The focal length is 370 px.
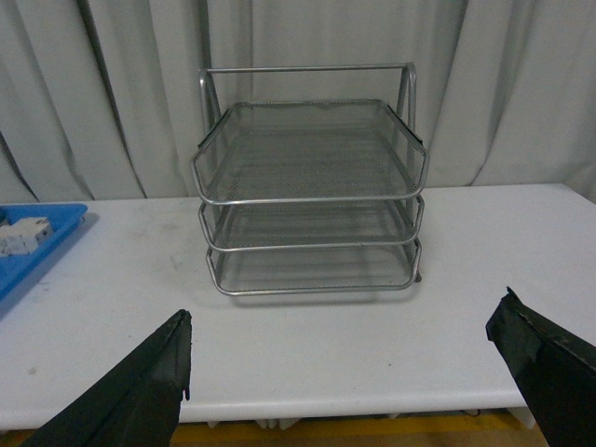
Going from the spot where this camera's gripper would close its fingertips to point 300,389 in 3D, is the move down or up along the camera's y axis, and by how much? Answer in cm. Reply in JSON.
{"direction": "down", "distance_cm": 14.8}

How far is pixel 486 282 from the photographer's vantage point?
53.2 cm

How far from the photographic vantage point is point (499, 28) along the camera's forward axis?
594 millimetres

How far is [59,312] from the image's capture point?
493 millimetres

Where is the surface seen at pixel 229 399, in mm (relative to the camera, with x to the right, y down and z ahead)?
(-71, 178, 381)

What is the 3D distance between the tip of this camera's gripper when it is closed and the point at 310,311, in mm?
402

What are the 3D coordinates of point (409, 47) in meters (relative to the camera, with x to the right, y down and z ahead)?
(0.186, -0.302, 0.618)

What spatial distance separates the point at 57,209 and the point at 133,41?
0.334m

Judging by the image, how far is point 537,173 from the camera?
0.726 meters

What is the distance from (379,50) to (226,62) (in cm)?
25.6

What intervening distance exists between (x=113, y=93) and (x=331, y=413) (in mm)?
598

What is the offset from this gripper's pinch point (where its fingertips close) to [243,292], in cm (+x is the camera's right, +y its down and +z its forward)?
(-7.9, 6.2, 38.4)

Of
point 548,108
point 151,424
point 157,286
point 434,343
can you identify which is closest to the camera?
point 151,424

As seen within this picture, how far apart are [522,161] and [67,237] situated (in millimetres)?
856

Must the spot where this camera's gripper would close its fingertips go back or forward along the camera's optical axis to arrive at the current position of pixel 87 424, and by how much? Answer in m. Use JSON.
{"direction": "back", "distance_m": 0.038}

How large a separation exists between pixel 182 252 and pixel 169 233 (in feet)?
0.245

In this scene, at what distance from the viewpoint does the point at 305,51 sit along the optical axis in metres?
0.617

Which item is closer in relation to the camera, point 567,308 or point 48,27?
point 567,308

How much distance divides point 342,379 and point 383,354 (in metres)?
0.061

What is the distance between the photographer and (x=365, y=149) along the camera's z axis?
2.296ft

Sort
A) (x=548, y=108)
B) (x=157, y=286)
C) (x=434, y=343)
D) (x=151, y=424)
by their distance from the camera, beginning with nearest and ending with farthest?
(x=151, y=424) < (x=434, y=343) < (x=157, y=286) < (x=548, y=108)

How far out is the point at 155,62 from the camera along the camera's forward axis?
615 millimetres

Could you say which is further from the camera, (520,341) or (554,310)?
(554,310)

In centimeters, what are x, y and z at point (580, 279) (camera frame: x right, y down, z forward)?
(40.3, 7.4, 52.4)

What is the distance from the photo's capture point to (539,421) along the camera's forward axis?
85 millimetres

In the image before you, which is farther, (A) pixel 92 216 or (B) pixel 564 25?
(A) pixel 92 216

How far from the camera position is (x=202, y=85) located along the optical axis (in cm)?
55.2
